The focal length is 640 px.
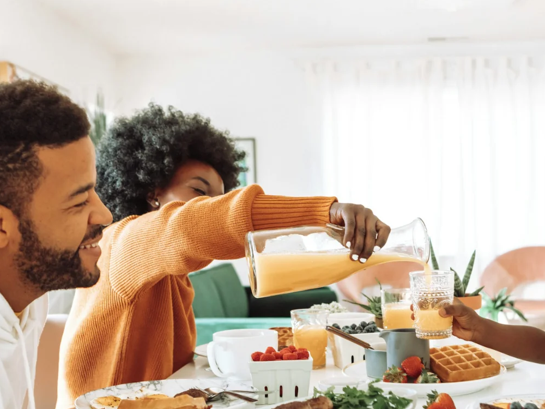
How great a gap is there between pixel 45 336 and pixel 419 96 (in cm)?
436

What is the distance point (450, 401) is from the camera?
3.27 feet

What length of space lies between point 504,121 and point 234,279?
2.78 meters

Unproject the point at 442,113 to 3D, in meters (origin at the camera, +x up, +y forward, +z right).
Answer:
(0.81, 5.60, 1.51)

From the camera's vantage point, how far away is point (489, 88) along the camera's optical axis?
555 centimetres

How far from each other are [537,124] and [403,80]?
4.08 feet

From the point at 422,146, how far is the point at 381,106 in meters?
0.51

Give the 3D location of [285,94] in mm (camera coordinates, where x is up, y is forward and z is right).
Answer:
(997, 5801, 123)

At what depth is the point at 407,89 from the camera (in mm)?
5646

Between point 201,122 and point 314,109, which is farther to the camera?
point 314,109

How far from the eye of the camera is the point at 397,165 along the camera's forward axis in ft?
18.4

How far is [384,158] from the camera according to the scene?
562cm

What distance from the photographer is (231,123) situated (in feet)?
19.1

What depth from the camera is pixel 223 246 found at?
1.19 metres

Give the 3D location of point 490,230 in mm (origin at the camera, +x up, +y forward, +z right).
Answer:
(-230, 5454, 1898)

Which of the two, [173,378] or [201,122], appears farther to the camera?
[201,122]

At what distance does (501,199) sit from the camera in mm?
5508

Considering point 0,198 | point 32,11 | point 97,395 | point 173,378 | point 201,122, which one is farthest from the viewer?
point 32,11

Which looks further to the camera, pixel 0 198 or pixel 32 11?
pixel 32 11

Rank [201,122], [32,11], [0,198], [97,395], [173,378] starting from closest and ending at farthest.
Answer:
[0,198], [97,395], [173,378], [201,122], [32,11]

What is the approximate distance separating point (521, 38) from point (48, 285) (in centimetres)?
534

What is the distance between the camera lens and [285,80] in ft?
19.0

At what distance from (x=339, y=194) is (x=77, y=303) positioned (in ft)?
14.1
